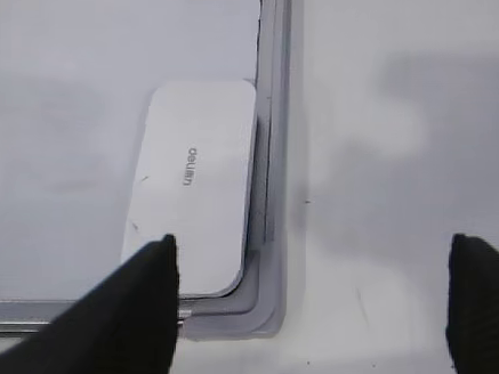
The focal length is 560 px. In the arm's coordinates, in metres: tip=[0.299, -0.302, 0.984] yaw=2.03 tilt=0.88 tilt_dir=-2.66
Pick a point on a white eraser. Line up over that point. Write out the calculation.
White eraser: at (196, 151)
Where the gripper would land: (317, 369)
Error right in the picture ≈ -0.064 m
Error up in the picture ≈ 0.111 m
Picture right, in the arm's axes = (cos(yaw), sin(yaw)) = (cos(2.03), sin(2.03)) = (-0.443, 0.896)
Picture up, in the arm's axes = (-sin(yaw), cos(yaw)) = (-0.896, -0.443)
Move = error right × picture right + error up × picture up = -0.064 × (-0.443, 0.896) + 0.111 × (-0.896, -0.443) = (-0.071, -0.107) m
Goal = tip + move = (0.299, -0.302) + (-0.071, -0.107) = (0.228, -0.409) m
Distance to move = √((-0.071)² + (-0.107)²) = 0.128 m
Already lined up (within 0.02 m)? 0.128 ≥ 0.02, so no
